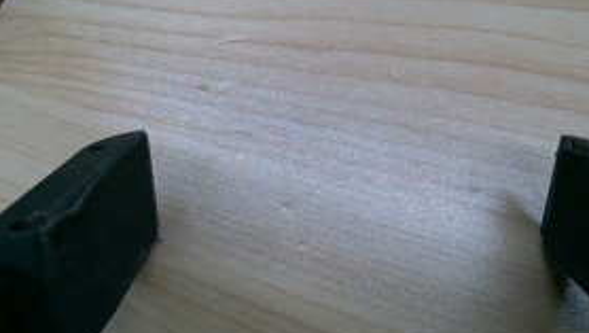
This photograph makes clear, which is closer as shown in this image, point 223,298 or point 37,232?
point 37,232

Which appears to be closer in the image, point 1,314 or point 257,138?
point 1,314

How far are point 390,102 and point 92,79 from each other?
7.6 cm

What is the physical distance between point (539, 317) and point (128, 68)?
0.364ft

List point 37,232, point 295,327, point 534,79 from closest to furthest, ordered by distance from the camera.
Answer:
point 37,232 → point 295,327 → point 534,79

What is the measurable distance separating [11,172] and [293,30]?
77 mm

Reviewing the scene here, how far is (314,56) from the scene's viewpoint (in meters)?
0.119

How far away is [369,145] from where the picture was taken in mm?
108

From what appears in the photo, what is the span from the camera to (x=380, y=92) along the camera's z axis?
0.114m

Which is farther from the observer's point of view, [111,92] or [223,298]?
[111,92]

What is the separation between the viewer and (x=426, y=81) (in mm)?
115

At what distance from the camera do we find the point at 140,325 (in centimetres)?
9.4

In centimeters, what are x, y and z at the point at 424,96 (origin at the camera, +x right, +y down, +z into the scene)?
(3.3, -1.8, 11.3)

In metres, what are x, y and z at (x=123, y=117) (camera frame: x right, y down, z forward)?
(-0.041, -0.012, 0.113)

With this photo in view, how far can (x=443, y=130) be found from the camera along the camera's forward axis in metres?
0.109

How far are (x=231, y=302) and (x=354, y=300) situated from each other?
0.025 metres

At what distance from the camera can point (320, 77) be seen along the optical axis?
4.58 inches

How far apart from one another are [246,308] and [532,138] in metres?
0.076

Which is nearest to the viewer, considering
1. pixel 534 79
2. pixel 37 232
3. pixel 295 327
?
pixel 37 232

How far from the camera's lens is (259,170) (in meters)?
0.107

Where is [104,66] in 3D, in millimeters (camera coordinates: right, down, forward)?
(-49, -26, 119)

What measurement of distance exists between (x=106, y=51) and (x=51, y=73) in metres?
0.015

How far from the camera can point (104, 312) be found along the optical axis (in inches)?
2.85
